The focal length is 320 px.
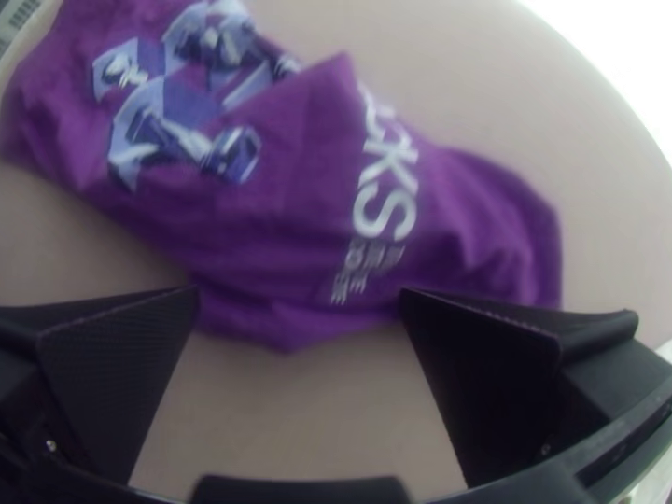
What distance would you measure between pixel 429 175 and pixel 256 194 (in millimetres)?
81

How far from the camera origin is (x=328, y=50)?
0.677ft

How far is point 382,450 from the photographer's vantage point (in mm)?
197

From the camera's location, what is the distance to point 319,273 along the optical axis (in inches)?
5.98

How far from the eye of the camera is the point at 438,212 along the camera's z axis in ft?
0.45

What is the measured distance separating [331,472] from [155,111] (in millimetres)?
294

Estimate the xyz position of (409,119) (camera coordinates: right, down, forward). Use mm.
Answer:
(52, -89, 202)

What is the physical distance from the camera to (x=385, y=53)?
0.667 ft

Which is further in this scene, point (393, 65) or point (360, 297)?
point (393, 65)

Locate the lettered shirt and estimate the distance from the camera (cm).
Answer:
[301,215], 13.8 cm

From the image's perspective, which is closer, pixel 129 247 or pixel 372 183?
pixel 372 183

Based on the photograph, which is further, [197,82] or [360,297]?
[197,82]

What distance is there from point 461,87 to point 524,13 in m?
0.13

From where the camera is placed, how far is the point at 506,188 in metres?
0.16

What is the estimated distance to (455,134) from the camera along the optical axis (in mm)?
199

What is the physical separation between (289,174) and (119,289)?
18.1cm

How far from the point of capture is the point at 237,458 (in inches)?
7.96

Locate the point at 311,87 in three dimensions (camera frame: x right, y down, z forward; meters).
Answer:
(-0.011, -0.080, 0.141)
